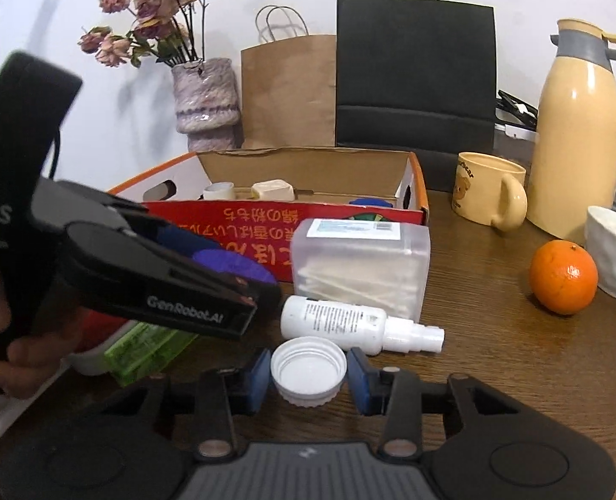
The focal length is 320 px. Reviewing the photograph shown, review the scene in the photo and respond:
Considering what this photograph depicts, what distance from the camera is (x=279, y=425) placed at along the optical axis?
0.14m

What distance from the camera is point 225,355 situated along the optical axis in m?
0.18

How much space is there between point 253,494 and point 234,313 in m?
0.10

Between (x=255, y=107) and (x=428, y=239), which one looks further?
(x=255, y=107)

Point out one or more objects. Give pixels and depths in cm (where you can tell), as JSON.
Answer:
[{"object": "black bag", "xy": [414, 77], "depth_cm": 41.0}, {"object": "white spray bottle", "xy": [350, 325], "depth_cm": 17.4}, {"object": "yellow mug", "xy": [489, 189], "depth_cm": 33.1}, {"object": "clear cotton-swab box", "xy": [361, 264]}, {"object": "green bottle", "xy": [146, 348], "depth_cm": 15.8}, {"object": "white cap", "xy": [308, 371], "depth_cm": 12.5}]

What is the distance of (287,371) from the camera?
0.12m

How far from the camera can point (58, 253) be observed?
85mm

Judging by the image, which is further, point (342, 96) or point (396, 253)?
point (342, 96)

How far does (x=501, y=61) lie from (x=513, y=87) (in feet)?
0.17

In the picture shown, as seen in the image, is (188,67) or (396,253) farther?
(188,67)

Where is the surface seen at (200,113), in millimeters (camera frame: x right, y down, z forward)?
(-203, -265, 543)

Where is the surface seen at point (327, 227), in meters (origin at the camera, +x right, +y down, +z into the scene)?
(0.012, -0.014, 0.195)

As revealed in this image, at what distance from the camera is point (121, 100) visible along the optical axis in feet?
2.36

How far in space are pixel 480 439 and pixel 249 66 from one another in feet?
2.17

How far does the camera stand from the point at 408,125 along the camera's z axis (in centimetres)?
44.8

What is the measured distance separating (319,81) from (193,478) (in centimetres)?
56.9

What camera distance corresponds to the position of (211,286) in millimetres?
127

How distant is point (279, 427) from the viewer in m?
0.14
